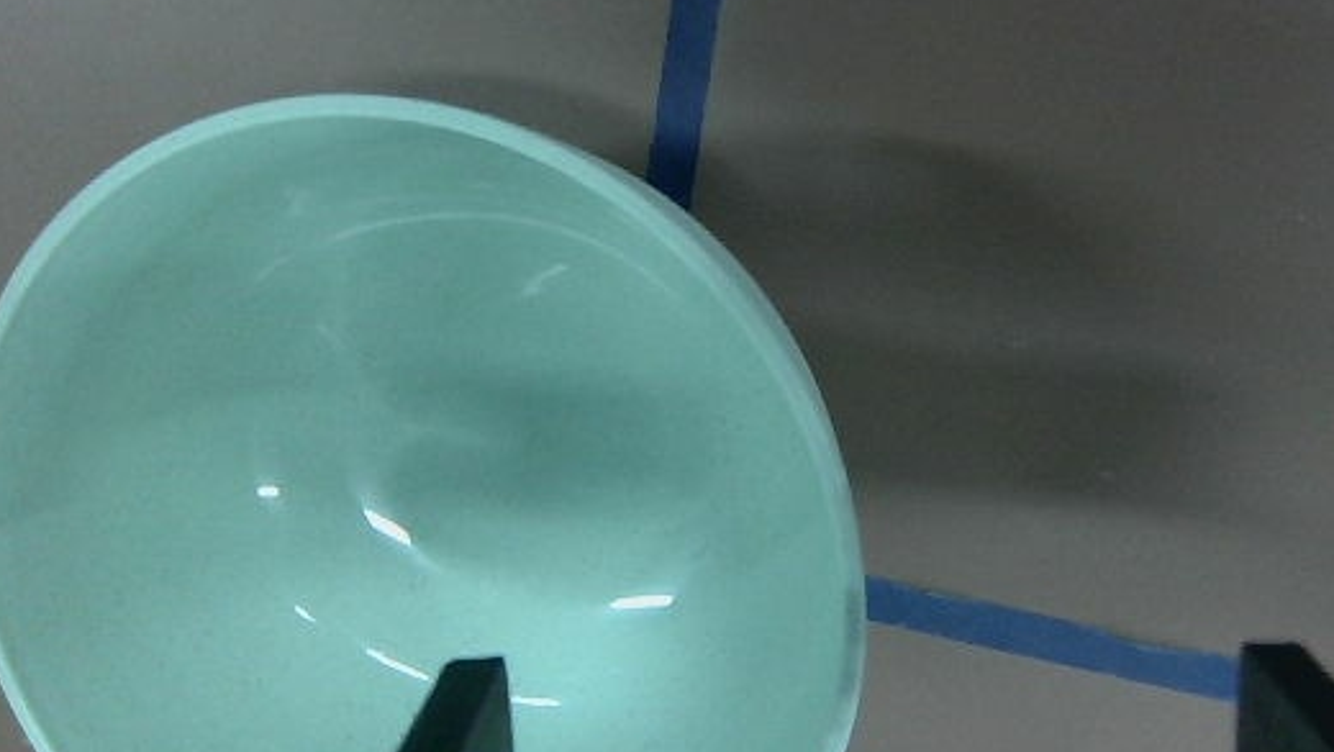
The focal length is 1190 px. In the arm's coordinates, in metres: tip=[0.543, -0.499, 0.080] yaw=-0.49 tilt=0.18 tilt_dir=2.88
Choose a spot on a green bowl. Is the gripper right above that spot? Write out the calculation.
Green bowl: at (365, 388)
Where the gripper would land: (874, 637)
Gap right in the image ≈ -0.106 m
Gap up in the image ≈ 0.020 m
Image right, in the arm's axes = (cos(yaw), sin(yaw)) = (cos(-0.49), sin(-0.49)) = (0.882, -0.471)
Image up, in the arm's axes = (-sin(yaw), cos(yaw)) = (0.471, 0.882)
Move = gap right × image right + gap up × image up = -0.106 × (0.882, -0.471) + 0.020 × (0.471, 0.882) = (-0.084, 0.068) m
New position = tip + move = (0.543, -0.499) + (-0.084, 0.068) = (0.459, -0.431) m
Distance to move = √((-0.084)² + 0.068²) = 0.108 m
Lined up (within 0.02 m)? 0.108 ≥ 0.02, so no
